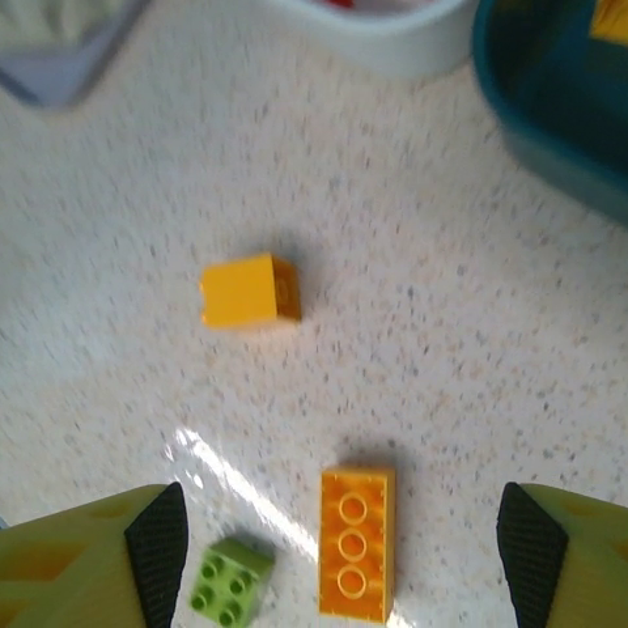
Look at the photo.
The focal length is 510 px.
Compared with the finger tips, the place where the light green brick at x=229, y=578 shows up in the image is lower.
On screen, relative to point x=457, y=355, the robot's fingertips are lower.
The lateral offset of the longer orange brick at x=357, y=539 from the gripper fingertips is 9 mm right.
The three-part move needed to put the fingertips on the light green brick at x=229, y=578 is 52 mm left, 147 mm down and 95 mm forward.
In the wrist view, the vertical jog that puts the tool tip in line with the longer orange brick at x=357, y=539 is 117 mm down.
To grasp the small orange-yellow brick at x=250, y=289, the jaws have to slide left.
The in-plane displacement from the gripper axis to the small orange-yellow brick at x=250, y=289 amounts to 42 mm left and 24 mm down.
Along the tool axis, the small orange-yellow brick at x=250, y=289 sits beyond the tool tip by 159 mm.
